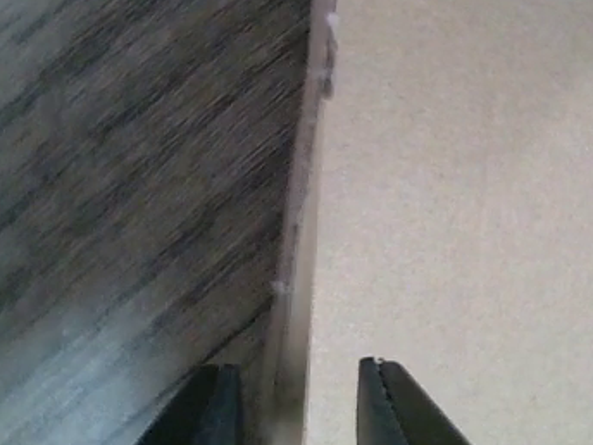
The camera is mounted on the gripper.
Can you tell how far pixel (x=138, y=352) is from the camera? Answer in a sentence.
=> Pixel (x=138, y=352) has a depth from the camera of 12.9 centimeters.
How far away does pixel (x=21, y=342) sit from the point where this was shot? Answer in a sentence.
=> Seen from the camera, pixel (x=21, y=342) lies at a depth of 12.1 centimeters.
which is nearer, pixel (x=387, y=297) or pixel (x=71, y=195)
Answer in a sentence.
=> In the comparison between pixel (x=387, y=297) and pixel (x=71, y=195), the closer to the camera is pixel (x=71, y=195).
